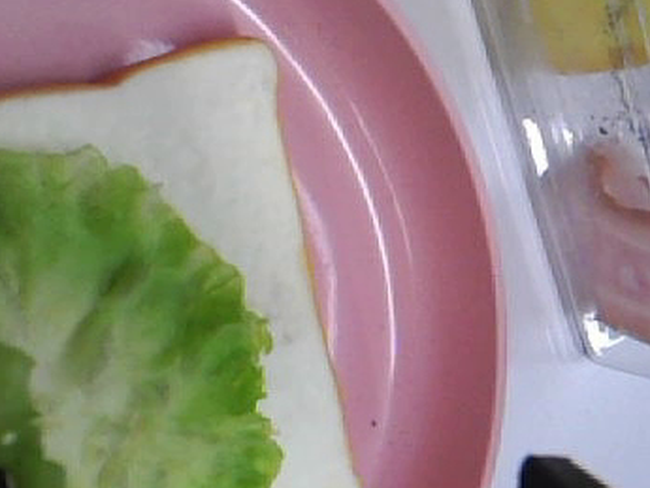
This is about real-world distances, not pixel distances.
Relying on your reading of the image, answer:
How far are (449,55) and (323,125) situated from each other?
0.062m

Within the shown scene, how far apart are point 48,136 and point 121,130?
0.59 inches

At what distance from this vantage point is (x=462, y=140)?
21.8cm

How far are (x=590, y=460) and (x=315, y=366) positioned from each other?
0.138m

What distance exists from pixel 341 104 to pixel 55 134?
0.075 metres

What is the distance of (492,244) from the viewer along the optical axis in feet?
0.741

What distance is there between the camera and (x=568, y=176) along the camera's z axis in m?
0.280

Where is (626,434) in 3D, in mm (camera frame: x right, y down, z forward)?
(99, 63, 314)

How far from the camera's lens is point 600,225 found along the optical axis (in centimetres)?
27.3

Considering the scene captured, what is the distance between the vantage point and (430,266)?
0.232 metres

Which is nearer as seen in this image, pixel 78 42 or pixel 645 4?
pixel 78 42

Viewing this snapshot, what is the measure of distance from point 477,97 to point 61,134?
5.54 inches

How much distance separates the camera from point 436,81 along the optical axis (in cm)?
21.2

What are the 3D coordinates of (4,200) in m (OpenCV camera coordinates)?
(-0.047, -0.006, 0.133)

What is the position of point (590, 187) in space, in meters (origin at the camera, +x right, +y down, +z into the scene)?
(0.075, -0.016, 0.272)

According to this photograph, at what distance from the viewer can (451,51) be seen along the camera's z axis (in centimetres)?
26.6

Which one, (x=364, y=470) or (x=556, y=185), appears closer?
(x=364, y=470)

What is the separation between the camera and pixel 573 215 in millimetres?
283

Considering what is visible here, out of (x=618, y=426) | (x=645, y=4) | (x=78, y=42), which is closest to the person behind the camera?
(x=78, y=42)

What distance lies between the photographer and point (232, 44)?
0.646ft

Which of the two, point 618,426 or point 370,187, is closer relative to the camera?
point 370,187

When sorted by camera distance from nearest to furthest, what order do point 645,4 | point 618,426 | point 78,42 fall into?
point 78,42 < point 645,4 < point 618,426

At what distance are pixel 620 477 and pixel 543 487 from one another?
22.0 centimetres
